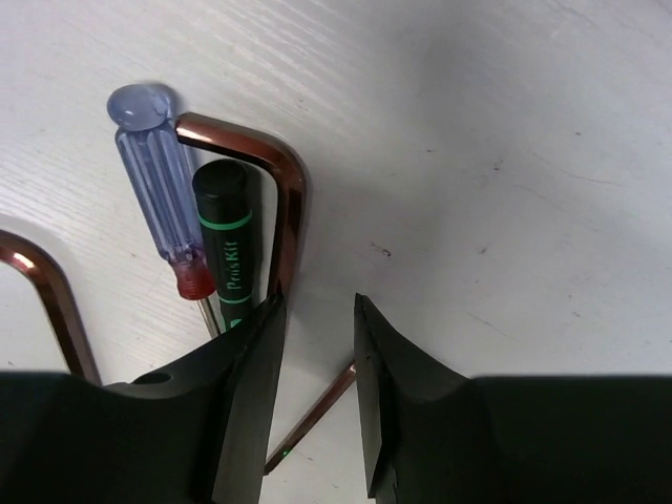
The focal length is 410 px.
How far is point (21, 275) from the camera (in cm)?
18.2
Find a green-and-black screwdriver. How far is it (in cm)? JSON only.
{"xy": [226, 242], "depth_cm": 12.8}
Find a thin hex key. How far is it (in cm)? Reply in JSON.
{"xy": [315, 415], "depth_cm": 20.0}
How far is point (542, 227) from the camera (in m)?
0.118
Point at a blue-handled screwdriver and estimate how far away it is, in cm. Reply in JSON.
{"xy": [158, 189], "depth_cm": 12.6}
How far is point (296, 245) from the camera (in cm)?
13.8
